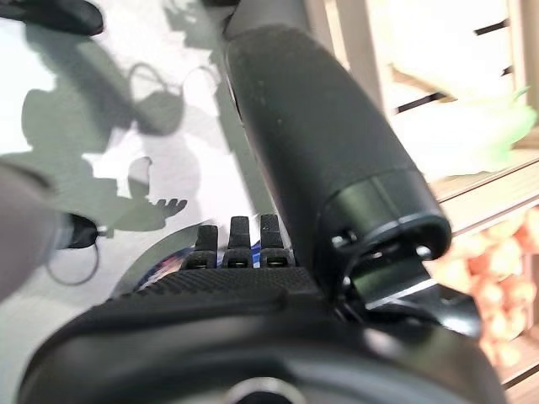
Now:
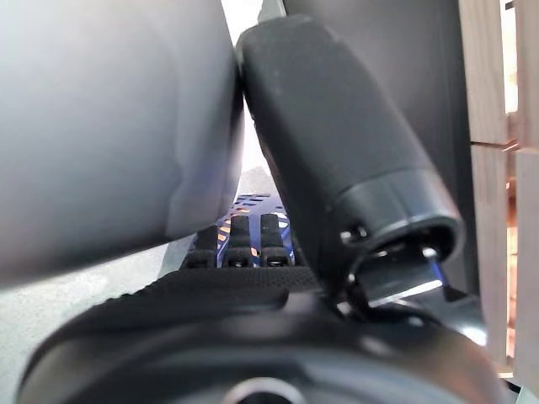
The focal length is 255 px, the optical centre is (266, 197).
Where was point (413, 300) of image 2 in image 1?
moved
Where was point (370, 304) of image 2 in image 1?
on the gripper
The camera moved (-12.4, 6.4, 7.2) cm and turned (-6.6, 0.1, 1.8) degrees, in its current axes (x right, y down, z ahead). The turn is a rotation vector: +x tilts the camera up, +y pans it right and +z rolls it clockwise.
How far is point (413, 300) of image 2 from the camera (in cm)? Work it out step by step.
Same point in image 1: it moved, so can't triangulate
Depth ~ 5.5 cm
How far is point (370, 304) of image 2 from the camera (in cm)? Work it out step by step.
Same point in image 1: it moves with the camera, so can't triangulate
Depth ~ 5.5 cm
